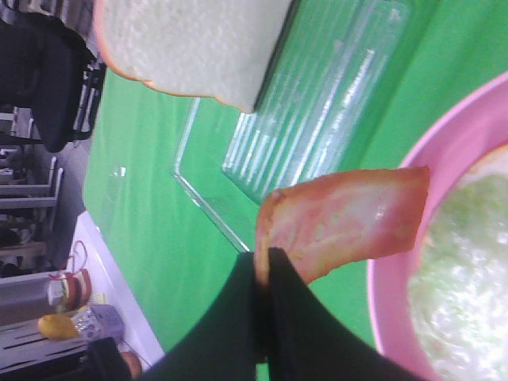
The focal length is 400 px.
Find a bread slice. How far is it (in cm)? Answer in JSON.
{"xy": [196, 48], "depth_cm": 28.0}
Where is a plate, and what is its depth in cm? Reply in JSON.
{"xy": [473, 127], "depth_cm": 18.8}
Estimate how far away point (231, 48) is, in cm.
29.3
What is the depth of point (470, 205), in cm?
18.1
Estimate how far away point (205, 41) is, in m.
0.28
